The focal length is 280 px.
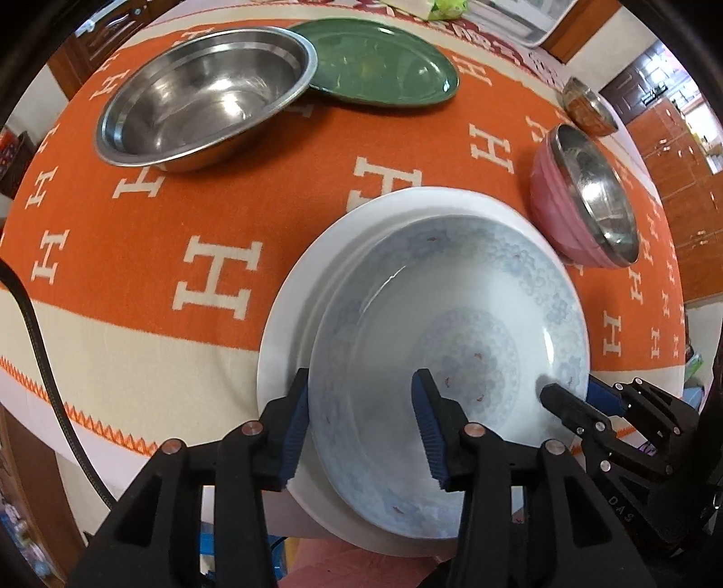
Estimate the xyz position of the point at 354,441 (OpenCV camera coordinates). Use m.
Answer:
(-0.003, 0.061, 0.117)

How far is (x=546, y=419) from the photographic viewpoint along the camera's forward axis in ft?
0.473

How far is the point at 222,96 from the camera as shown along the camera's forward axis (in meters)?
0.150

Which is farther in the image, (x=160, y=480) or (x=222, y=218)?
(x=222, y=218)

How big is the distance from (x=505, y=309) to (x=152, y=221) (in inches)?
8.98

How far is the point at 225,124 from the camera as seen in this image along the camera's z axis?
0.151 meters

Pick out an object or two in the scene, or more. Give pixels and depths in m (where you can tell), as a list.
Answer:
- blue-patterned deep plate (452, 316): 0.148 m
- wide steel bowl (203, 94): 0.145 m
- larger white plate (316, 281): 0.129 m
- green plate (379, 59)
- small copper bowl (587, 106)

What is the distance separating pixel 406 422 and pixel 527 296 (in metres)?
0.109

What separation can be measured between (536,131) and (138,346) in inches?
16.04

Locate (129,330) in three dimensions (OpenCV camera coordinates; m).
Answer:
(-0.136, 0.014, 0.122)

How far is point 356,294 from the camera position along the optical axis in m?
0.124

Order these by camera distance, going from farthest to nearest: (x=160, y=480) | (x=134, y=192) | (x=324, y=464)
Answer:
(x=134, y=192) → (x=324, y=464) → (x=160, y=480)

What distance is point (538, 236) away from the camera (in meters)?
0.162

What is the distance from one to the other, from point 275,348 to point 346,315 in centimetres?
3.5

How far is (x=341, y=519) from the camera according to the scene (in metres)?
0.111

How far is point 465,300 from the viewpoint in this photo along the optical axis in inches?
5.91

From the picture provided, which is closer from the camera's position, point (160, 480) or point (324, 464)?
point (160, 480)

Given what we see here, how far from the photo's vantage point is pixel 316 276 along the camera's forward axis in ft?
0.424
